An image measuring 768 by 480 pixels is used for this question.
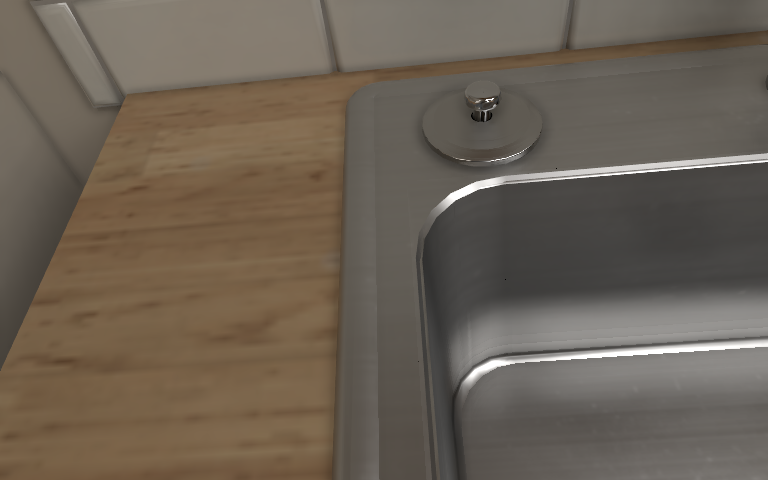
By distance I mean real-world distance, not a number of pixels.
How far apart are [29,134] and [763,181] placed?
470 mm

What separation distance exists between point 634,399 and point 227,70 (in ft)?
1.170

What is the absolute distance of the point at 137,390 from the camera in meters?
0.239

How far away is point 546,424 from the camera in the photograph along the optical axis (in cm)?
38.2

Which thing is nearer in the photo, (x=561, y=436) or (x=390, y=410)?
(x=390, y=410)

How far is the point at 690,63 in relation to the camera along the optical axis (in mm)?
340

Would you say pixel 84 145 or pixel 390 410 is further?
pixel 84 145

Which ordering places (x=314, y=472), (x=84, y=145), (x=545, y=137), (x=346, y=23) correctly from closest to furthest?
(x=314, y=472), (x=545, y=137), (x=346, y=23), (x=84, y=145)

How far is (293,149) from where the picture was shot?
33.1 cm

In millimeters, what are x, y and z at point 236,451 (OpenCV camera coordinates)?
(-57, 82, 218)

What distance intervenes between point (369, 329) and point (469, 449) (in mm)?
180

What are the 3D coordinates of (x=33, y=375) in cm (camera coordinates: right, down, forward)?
(-15.6, 6.0, 24.9)

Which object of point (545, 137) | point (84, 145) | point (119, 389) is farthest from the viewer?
point (84, 145)

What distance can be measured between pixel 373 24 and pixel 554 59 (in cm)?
11.9

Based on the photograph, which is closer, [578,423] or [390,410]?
[390,410]

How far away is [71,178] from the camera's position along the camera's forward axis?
0.447 metres

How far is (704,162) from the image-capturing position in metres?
0.290

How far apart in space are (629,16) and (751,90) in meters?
0.084

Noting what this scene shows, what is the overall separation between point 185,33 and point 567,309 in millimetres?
306

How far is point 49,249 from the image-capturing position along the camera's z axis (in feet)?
1.357

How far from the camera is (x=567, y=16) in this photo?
35.2 cm

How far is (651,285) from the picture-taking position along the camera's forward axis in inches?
14.16

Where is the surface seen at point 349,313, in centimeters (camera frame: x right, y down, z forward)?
(-1.5, 3.3, 24.8)
